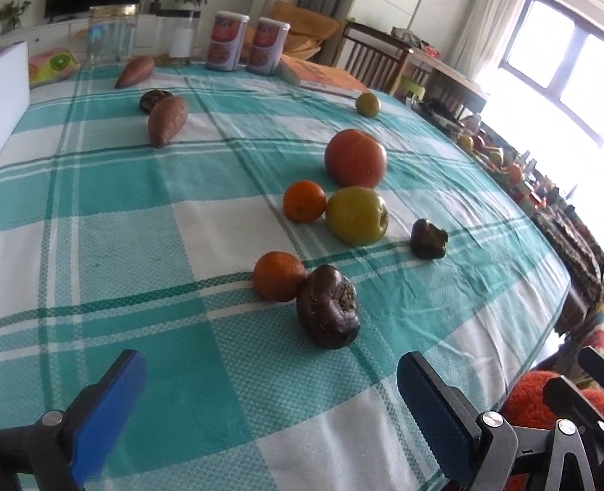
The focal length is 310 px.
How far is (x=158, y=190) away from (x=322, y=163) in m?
0.190

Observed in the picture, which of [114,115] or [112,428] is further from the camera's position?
[114,115]

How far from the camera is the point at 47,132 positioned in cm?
23.6

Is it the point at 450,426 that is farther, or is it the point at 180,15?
the point at 180,15

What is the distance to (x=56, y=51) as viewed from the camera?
32.3 centimetres

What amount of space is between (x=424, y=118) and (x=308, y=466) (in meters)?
1.033

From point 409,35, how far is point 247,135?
2516mm

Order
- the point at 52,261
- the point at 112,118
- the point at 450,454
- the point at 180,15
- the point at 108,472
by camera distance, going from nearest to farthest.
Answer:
the point at 450,454 < the point at 108,472 < the point at 52,261 < the point at 112,118 < the point at 180,15

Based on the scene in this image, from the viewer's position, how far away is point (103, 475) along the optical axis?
88 mm

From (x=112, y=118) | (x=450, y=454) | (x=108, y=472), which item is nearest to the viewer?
(x=450, y=454)

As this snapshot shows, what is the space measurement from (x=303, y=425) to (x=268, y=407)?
0.021 m

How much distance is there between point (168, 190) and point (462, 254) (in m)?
0.312

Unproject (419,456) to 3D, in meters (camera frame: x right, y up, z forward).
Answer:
(0.076, -0.126, 0.146)

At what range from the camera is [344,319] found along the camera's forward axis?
170 mm

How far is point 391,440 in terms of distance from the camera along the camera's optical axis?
14.8cm

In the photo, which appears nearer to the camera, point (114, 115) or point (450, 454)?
point (450, 454)

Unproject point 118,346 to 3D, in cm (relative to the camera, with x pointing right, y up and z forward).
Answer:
(-9.6, -5.3, 13.5)

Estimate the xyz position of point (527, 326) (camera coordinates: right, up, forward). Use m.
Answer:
(0.268, -0.088, 0.280)

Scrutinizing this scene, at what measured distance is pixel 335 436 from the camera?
141mm

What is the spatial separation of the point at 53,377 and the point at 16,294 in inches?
2.48

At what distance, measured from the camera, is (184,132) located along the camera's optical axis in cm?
30.2

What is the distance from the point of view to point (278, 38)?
0.505m

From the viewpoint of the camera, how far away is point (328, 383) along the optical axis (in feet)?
0.538
